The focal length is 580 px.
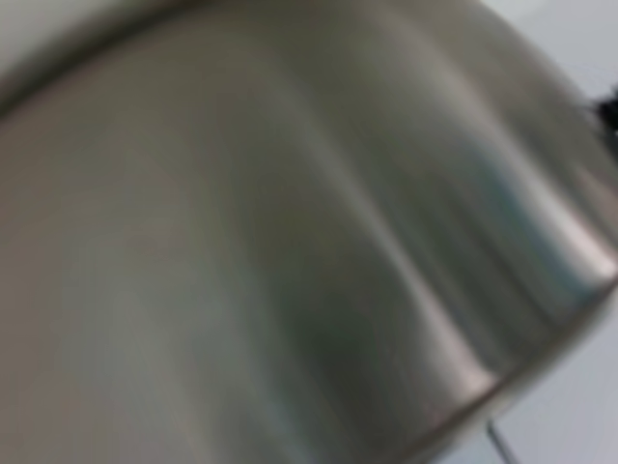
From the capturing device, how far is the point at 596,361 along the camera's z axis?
724mm

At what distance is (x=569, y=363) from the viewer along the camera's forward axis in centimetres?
74.5

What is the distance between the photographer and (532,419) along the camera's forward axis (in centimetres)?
79.9

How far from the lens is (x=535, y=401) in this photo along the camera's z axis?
2.582ft

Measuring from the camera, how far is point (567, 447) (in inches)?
30.86

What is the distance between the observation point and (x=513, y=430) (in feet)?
2.70

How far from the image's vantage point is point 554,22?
58.1 centimetres

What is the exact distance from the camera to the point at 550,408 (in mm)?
778

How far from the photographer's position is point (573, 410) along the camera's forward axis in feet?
2.50
